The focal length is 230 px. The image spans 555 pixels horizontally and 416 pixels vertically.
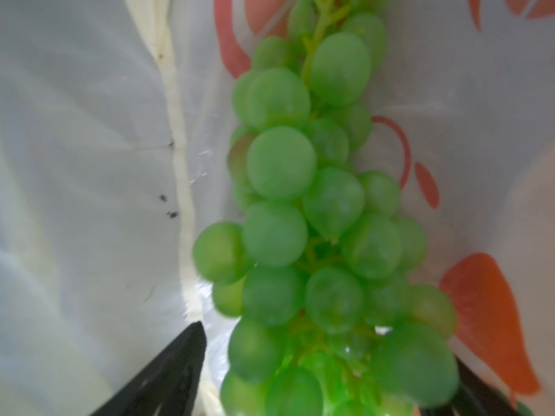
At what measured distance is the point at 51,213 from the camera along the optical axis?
161 millimetres

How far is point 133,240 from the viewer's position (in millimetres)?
147

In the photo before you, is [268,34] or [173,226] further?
[173,226]

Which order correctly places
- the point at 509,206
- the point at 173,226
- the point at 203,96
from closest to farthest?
the point at 509,206, the point at 203,96, the point at 173,226

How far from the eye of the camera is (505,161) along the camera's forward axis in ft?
0.270

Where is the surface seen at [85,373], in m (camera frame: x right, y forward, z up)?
(-0.136, 0.188, -0.111)

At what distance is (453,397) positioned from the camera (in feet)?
0.210

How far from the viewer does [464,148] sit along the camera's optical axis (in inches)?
3.38

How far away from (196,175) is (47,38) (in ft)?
0.336

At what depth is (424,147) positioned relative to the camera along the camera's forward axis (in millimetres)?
90

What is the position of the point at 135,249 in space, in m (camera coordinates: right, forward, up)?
(-0.082, 0.148, -0.023)

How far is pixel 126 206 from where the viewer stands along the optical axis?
0.468 ft

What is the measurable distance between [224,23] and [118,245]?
0.129 metres

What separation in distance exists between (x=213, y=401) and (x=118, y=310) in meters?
0.080

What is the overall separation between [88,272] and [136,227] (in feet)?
0.168

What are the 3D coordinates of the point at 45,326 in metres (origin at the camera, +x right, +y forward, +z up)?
(-0.163, 0.188, -0.078)

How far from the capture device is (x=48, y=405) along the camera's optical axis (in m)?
0.210

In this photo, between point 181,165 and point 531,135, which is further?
point 181,165

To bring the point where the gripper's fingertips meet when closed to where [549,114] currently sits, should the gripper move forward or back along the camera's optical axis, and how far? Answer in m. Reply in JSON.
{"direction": "back", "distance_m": 0.020}

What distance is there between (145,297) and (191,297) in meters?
0.033

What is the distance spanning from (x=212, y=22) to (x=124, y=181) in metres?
0.091

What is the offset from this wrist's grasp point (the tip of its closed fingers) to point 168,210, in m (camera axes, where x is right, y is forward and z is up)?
(-0.068, 0.039, 0.047)

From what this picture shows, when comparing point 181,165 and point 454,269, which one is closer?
point 454,269

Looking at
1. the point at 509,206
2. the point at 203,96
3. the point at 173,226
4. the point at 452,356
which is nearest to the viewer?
the point at 452,356

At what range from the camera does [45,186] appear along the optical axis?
157 millimetres

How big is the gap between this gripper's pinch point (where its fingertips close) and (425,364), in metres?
0.047

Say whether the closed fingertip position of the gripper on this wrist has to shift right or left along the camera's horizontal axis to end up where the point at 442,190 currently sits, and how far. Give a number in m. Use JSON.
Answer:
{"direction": "right", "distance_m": 0.060}
